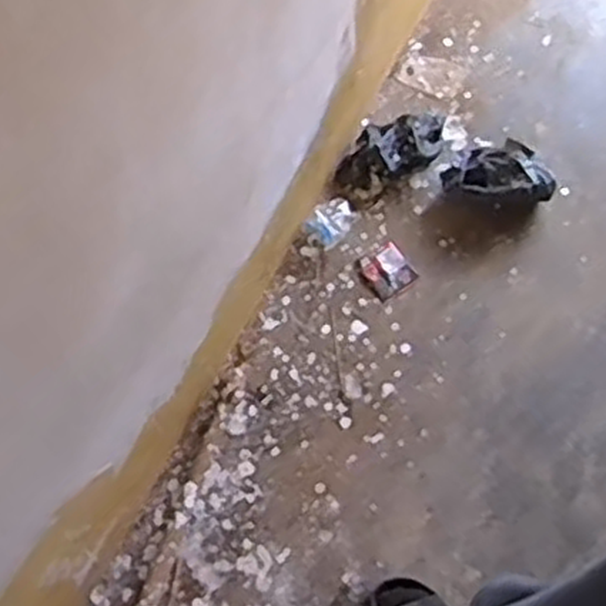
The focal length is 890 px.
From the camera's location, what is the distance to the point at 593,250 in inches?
62.89

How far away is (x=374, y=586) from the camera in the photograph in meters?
1.385

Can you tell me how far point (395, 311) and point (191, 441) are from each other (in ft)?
1.350

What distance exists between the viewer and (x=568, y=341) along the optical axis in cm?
151.9

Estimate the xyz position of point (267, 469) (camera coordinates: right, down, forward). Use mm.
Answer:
(-58, 267, 1454)

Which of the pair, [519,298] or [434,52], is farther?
[434,52]

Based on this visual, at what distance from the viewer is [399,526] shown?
1.423 meters

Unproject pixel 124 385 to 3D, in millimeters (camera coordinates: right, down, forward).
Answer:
(-213, 98, 1062)

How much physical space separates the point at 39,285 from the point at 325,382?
80.8cm

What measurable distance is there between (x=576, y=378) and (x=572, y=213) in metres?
0.313

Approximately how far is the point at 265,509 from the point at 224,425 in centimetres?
14.7

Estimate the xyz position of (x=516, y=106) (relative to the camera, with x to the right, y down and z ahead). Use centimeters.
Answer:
(41.2, -38.0, 171.3)

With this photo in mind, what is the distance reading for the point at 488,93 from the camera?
1.709m

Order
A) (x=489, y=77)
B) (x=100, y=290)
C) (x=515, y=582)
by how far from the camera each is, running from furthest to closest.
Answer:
1. (x=489, y=77)
2. (x=100, y=290)
3. (x=515, y=582)

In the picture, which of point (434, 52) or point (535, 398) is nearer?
point (535, 398)

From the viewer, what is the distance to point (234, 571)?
1.396 m

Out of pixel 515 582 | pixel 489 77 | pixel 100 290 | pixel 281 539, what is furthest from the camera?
pixel 489 77

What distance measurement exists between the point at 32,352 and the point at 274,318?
0.759 meters

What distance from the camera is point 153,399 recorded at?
1.196m

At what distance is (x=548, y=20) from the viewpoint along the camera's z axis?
5.776 feet

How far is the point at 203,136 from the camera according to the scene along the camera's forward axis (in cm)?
91.9

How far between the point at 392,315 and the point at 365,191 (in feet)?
0.808
